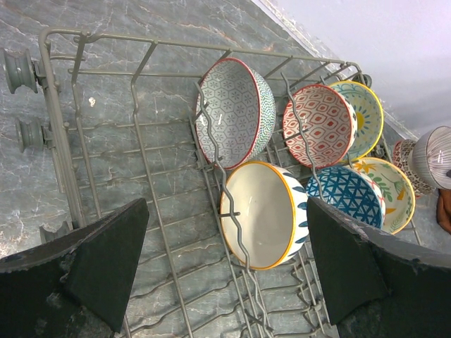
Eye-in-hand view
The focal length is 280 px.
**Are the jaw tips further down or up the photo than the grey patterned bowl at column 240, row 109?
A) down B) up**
A

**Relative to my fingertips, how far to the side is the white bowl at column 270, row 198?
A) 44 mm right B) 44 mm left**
A

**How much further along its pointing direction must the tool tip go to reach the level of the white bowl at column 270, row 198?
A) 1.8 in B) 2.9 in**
B

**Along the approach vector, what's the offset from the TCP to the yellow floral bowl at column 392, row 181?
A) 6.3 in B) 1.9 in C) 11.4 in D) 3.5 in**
A

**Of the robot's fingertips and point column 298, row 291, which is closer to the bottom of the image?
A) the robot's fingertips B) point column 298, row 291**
B

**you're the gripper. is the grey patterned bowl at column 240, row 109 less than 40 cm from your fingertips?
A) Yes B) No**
A

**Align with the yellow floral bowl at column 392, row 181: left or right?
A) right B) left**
A

